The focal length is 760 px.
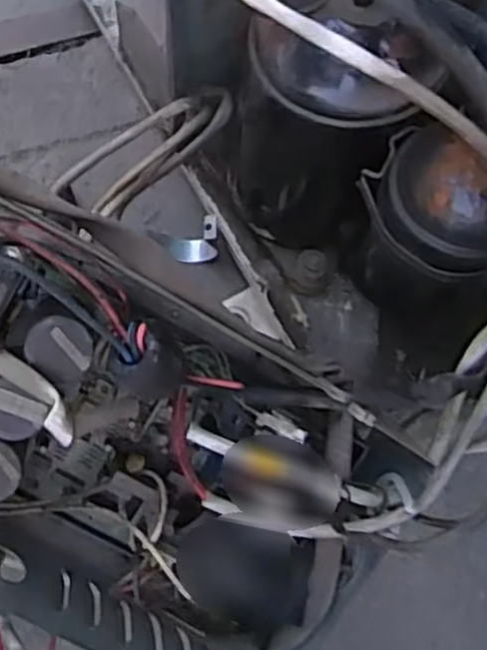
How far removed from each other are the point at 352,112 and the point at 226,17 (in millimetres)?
162

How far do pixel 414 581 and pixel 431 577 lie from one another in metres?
0.013

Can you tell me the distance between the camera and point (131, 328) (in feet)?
1.164

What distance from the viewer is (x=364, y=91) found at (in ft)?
1.389

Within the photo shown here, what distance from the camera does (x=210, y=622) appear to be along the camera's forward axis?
459mm

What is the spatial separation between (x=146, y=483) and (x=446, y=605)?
12.04 inches

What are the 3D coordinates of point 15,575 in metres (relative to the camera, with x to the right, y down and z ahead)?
(-0.122, 0.132, 0.399)

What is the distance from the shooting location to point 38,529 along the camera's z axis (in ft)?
1.470

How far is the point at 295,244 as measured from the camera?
0.610m

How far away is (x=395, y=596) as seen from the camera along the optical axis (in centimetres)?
61.0

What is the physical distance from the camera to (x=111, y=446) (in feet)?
1.385

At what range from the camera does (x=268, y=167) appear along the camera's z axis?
688 millimetres

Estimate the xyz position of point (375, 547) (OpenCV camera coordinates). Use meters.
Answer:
(0.065, 0.114, 0.424)

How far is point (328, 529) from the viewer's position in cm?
39.9

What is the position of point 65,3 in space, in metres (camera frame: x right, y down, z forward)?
(-0.180, -0.327, 0.726)
